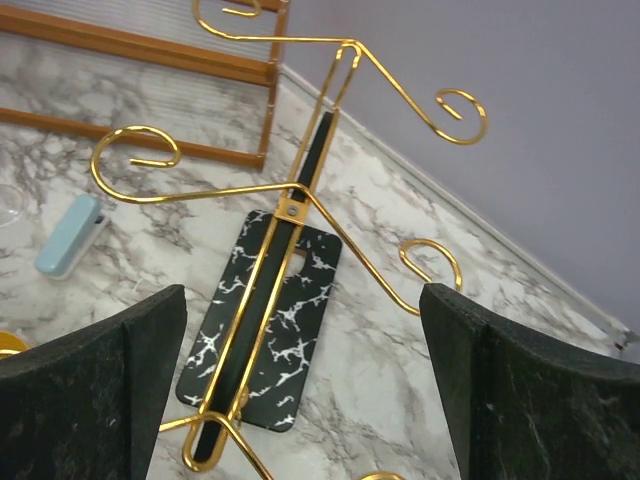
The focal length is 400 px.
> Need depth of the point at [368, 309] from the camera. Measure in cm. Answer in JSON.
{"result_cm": 54}
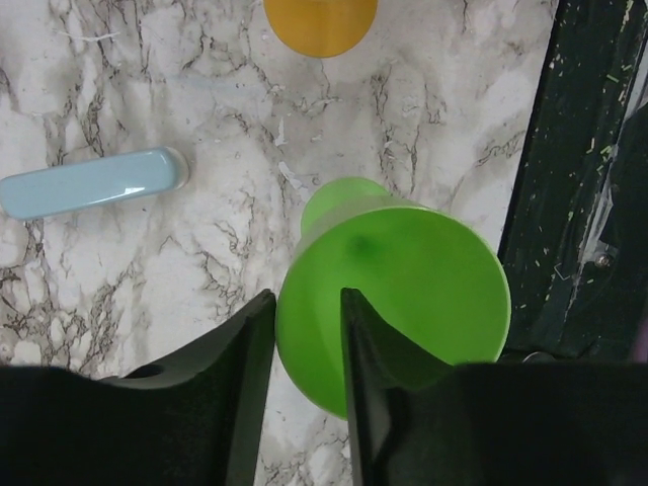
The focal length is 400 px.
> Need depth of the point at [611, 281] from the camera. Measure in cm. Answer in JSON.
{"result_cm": 31}
